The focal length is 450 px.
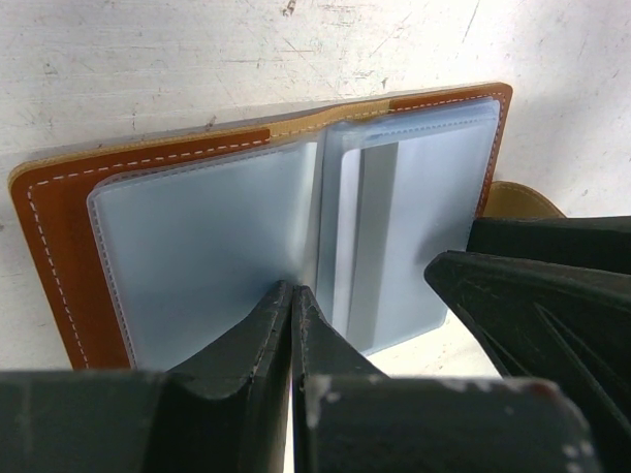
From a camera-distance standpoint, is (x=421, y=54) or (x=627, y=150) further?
(x=627, y=150)

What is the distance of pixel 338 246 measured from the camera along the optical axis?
0.465 feet

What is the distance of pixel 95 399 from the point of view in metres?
0.031

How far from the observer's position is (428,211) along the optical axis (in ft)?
0.510

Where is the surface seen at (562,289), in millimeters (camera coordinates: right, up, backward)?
(68, -15, -124)

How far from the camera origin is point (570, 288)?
12.2 centimetres

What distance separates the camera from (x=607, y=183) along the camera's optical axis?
0.250m

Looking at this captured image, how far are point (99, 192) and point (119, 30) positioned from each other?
0.034 m

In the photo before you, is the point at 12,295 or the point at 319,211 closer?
the point at 12,295

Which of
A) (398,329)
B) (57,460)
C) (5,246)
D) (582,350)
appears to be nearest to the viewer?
(57,460)

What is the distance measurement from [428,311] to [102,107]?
0.141 metres

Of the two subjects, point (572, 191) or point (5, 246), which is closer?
point (5, 246)

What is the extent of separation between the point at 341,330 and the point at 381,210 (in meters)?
0.049

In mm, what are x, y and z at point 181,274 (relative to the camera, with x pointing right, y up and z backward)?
(-36, -10, -119)

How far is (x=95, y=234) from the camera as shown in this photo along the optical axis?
0.103 meters

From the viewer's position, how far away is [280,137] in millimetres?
120

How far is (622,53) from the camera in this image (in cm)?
19.4

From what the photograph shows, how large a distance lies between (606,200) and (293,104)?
22.6 cm

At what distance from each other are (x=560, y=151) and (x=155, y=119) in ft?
0.599

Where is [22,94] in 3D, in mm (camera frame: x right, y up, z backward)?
(-58, 28, -87)

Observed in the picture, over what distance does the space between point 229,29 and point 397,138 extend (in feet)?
0.187

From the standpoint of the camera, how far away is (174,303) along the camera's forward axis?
0.122m

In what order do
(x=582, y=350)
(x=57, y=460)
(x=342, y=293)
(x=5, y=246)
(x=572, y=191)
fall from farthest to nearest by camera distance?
(x=572, y=191) → (x=342, y=293) → (x=582, y=350) → (x=5, y=246) → (x=57, y=460)
